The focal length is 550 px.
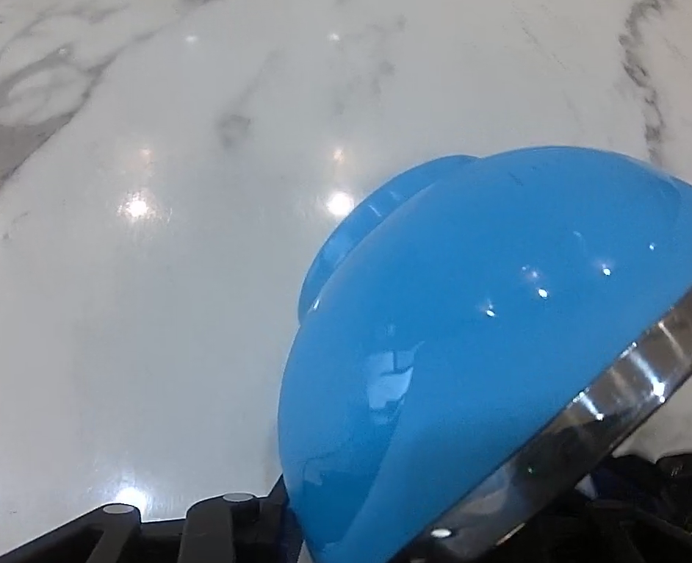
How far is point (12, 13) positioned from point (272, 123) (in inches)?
8.07

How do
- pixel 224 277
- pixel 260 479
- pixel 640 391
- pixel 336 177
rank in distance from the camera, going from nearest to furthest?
pixel 640 391 < pixel 260 479 < pixel 224 277 < pixel 336 177

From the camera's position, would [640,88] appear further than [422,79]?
Yes

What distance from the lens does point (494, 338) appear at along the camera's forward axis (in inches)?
2.89

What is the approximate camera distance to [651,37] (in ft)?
0.993

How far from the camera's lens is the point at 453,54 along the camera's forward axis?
0.263 meters

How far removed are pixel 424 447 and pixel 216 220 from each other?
0.155 m

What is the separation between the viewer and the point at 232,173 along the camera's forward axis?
8.56 inches

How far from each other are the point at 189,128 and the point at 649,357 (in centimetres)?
21.0

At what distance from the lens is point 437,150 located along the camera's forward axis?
23.2 cm

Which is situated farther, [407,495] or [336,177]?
[336,177]

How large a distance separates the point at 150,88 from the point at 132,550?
216 millimetres

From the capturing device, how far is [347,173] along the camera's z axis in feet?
0.727

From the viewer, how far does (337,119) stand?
0.235 metres

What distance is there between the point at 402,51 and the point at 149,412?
0.204 m

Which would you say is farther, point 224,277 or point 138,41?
point 138,41

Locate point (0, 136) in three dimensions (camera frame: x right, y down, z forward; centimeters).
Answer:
(-16.6, -7.5, 22.1)

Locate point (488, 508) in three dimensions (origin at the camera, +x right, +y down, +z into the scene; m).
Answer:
(0.019, 0.029, 0.066)

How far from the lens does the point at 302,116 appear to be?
23.4 cm

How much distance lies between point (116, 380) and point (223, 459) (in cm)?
4.7

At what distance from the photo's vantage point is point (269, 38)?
0.842 ft

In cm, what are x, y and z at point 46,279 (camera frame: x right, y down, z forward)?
(-11.6, -0.3, 19.1)

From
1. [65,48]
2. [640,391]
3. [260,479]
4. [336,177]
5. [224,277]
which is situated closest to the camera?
[640,391]
